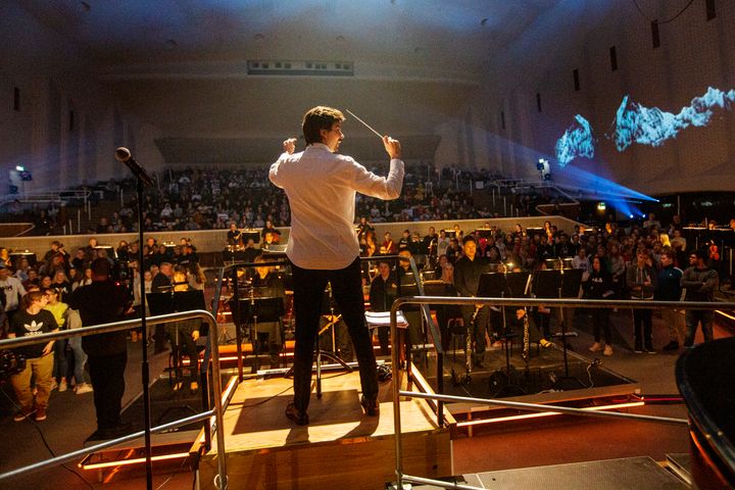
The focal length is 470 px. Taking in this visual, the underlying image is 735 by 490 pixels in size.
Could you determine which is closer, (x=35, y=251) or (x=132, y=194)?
(x=35, y=251)

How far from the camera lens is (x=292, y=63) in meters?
25.9

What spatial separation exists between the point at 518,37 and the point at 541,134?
17.4ft

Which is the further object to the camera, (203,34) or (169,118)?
(169,118)

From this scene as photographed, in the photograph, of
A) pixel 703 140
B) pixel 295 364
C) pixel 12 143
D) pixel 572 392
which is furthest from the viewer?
pixel 12 143

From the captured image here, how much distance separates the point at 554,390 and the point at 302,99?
25.0 m

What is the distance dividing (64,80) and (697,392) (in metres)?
26.3

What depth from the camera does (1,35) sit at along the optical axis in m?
17.0

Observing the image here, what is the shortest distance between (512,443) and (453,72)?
26.5 m

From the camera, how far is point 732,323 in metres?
8.32

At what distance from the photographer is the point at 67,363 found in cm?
727

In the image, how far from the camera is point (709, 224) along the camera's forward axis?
12758 millimetres

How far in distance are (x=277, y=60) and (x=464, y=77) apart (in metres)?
11.3

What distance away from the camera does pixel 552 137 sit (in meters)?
23.3

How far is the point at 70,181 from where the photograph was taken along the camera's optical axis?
21.9 m

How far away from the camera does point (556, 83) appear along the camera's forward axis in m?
22.5

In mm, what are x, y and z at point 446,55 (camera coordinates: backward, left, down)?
(-26484, -4423, -10587)

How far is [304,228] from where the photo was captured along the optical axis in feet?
8.30

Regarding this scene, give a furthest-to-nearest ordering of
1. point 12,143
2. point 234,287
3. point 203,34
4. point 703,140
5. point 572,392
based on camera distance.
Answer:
point 203,34 > point 12,143 > point 703,140 > point 572,392 > point 234,287

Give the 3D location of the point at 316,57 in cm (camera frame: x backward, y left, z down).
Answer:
(-2564, 274, -1014)

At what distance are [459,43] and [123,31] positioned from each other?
53.8 feet

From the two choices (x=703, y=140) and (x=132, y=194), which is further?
(x=132, y=194)

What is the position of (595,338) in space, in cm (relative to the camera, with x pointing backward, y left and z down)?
(-809, -389, 159)
